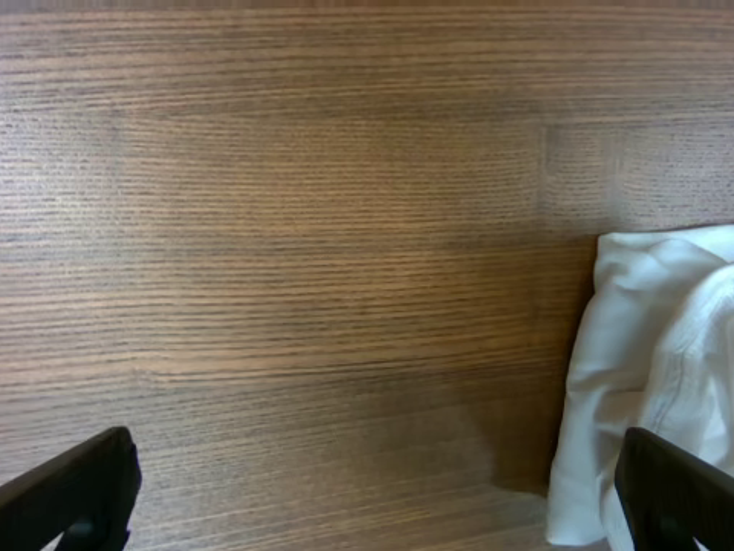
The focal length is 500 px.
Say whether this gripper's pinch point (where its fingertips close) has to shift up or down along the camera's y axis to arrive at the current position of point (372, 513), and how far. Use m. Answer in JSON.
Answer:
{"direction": "down", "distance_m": 0.069}

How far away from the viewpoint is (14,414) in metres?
0.183

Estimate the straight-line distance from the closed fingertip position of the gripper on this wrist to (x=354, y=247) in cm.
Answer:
11.0

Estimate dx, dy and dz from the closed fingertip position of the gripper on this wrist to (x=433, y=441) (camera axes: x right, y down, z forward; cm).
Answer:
(2.7, 3.8, 11.9)

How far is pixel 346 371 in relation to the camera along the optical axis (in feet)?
0.663

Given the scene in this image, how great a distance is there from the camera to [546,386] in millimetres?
220

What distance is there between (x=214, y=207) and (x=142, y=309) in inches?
1.82

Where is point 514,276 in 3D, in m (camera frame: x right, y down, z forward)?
(0.063, 0.000, 0.209)

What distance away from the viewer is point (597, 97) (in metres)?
0.203

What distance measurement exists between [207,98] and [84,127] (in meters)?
0.042

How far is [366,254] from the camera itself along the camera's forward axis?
0.196 meters

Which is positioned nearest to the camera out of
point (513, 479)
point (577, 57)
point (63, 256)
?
point (63, 256)

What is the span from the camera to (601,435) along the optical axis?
0.209 metres

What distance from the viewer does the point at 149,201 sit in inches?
7.07

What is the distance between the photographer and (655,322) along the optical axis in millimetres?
209

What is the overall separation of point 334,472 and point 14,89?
0.182 m

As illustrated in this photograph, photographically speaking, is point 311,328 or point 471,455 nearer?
point 311,328

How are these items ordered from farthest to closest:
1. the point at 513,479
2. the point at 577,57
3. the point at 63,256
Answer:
1. the point at 513,479
2. the point at 577,57
3. the point at 63,256

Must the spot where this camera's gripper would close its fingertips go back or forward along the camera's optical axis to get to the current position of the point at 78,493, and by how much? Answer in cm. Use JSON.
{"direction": "back", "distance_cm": 1.7}

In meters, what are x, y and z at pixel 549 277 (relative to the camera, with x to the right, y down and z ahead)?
(0.079, 0.001, 0.212)

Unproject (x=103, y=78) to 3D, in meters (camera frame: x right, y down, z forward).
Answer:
(-0.090, -0.067, 0.171)

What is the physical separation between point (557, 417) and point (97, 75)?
0.751 ft

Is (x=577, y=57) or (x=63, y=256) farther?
(x=577, y=57)

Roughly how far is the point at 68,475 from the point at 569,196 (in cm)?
19.7

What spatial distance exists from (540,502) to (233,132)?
210mm

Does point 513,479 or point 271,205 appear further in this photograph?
point 513,479

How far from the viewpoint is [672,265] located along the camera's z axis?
213 mm
